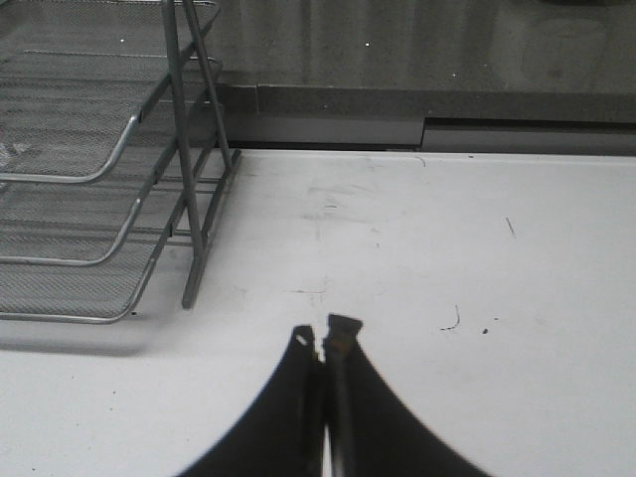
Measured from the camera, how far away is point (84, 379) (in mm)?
404

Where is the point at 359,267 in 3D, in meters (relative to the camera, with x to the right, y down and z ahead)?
(0.046, 0.042, 0.509)

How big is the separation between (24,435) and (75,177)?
7.71 inches

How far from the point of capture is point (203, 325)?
0.45 metres

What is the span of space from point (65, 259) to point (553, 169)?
0.59 metres

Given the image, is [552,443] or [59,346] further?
[59,346]

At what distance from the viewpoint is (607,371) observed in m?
0.41

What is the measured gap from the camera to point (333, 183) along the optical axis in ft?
2.06

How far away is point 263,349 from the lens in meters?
0.43

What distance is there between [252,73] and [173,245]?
26.9 cm

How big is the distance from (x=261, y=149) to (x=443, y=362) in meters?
0.40

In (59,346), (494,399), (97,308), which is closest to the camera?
(494,399)

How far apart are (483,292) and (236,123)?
0.40m

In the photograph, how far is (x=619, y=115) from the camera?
0.64 meters

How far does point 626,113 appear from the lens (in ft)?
2.08

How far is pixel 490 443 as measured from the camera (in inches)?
14.27

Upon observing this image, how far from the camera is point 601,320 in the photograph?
1.494ft

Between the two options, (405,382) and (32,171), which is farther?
(405,382)

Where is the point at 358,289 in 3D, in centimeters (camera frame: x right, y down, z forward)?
(4.3, 6.2, 48.4)

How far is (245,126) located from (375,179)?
7.66 inches

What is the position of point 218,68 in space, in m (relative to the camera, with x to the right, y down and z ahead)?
(-0.113, -0.186, 0.575)

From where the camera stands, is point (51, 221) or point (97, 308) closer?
point (97, 308)

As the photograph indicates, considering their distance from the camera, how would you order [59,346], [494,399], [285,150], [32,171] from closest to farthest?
[32,171], [494,399], [59,346], [285,150]
